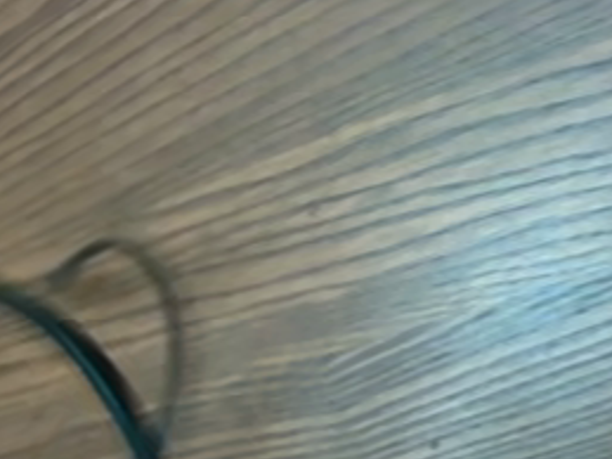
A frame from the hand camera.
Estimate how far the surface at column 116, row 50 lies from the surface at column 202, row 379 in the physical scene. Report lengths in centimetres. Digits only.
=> 13.2
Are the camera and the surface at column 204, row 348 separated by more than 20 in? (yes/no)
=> No.
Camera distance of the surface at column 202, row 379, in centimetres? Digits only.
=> 27.2
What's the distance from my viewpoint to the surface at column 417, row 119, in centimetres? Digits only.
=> 25.6
